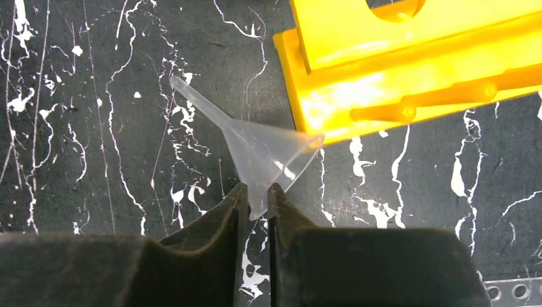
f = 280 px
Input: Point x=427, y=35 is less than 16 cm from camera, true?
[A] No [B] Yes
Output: B
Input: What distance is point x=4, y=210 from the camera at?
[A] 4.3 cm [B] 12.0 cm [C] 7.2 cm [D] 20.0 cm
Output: D
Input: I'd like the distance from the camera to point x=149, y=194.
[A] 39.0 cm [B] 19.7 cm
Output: B
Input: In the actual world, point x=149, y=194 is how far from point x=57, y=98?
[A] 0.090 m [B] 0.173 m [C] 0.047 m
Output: A
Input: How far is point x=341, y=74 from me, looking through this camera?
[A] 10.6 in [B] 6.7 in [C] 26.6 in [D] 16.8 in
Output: B
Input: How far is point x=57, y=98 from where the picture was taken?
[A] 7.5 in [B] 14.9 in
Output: A
